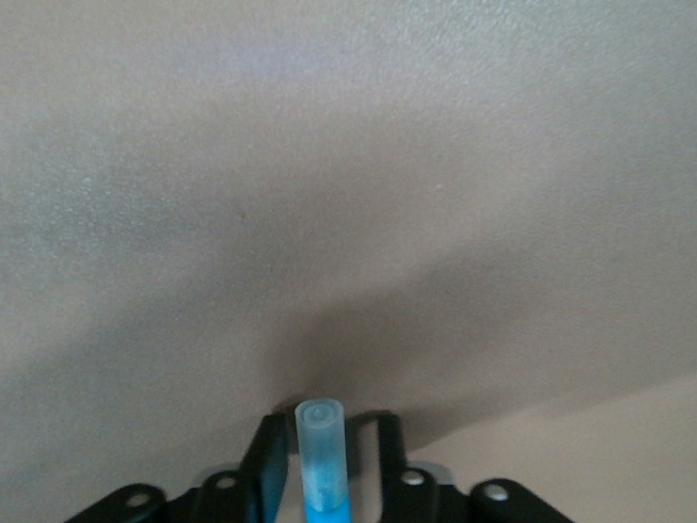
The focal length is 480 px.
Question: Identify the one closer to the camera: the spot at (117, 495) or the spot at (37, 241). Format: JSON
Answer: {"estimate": "spot at (117, 495)"}

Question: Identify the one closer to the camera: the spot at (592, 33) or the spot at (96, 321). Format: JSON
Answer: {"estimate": "spot at (592, 33)"}

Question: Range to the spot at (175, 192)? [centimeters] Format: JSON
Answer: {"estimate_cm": 13.7}

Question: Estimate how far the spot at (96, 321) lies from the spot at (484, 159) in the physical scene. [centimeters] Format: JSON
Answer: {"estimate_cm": 12.7}

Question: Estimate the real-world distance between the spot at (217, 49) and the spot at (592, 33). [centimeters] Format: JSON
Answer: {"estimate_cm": 9.7}

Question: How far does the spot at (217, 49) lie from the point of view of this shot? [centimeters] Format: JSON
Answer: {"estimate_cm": 12.4}

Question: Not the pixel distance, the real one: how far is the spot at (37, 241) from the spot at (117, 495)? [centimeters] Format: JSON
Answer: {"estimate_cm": 7.8}

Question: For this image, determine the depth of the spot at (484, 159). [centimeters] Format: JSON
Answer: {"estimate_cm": 13.2}

